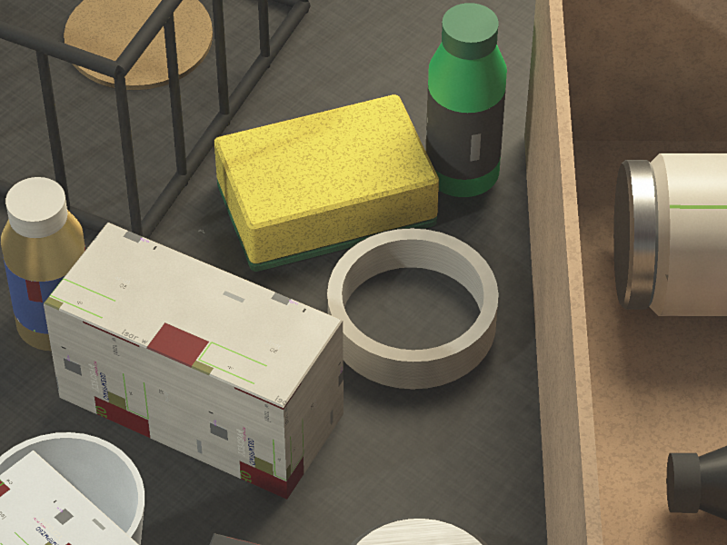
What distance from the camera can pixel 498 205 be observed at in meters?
1.273

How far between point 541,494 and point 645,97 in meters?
0.256

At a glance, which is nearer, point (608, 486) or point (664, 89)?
point (608, 486)

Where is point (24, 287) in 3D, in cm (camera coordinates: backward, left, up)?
(-116.8, 17.6, -0.8)

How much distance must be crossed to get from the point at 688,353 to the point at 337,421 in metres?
0.192

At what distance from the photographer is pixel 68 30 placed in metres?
1.355

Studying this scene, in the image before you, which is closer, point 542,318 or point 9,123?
point 542,318

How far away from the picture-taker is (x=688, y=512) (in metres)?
1.118

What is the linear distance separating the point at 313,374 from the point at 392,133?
0.198 metres

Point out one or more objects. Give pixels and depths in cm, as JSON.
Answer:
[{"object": "coaster", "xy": [120, 25], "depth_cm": 135.8}]

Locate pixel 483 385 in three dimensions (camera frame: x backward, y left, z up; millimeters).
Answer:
(-1192, -63, -60)

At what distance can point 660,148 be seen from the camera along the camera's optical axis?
129.7 centimetres

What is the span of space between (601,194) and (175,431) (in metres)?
0.290

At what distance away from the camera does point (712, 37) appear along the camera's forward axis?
4.055 feet

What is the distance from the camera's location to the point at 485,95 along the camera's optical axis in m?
1.216

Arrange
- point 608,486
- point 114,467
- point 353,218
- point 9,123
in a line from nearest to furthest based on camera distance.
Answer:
point 114,467 < point 608,486 < point 353,218 < point 9,123

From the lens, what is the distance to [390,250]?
1.229m

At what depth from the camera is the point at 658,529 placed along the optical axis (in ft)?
3.713
